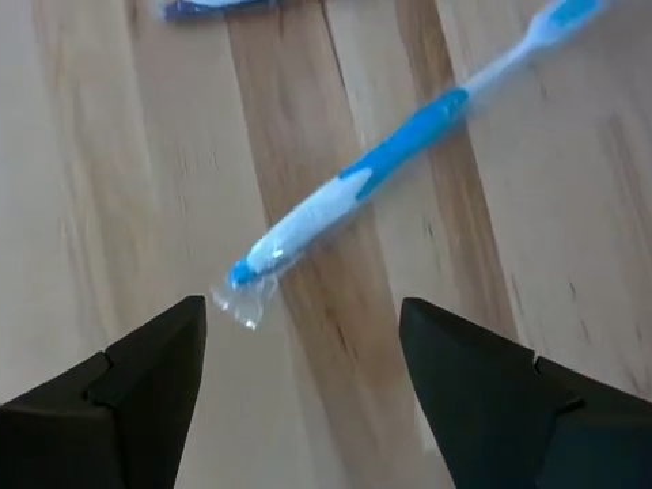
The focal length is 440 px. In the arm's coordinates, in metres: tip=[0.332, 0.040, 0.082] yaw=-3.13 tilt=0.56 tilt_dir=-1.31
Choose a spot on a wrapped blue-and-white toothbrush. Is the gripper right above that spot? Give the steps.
Wrapped blue-and-white toothbrush: at (372, 184)
Spot straight below the gripper: (318, 327)
Gap right in the image: about 0.024 m
Gap up in the image: about 0.057 m
Image right, in the arm's axes = (cos(yaw), sin(yaw)) = (cos(-3.13), sin(-3.13)) = (-1.000, -0.012)
Image up, in the arm's axes = (-sin(yaw), cos(yaw)) = (0.012, -1.000)
Move = gap right * image right + gap up * image up = 0.024 * (-1.000, -0.012) + 0.057 * (0.012, -1.000) = (-0.023, -0.057) m
Goal = tip + move = (0.332, 0.040) + (-0.023, -0.057) = (0.309, -0.017) m
Distance to move = sqrt((-0.023)^2 + (-0.057)^2) = 0.061 m
Lined up (within 0.02 m)? 0.061 >= 0.02, so no
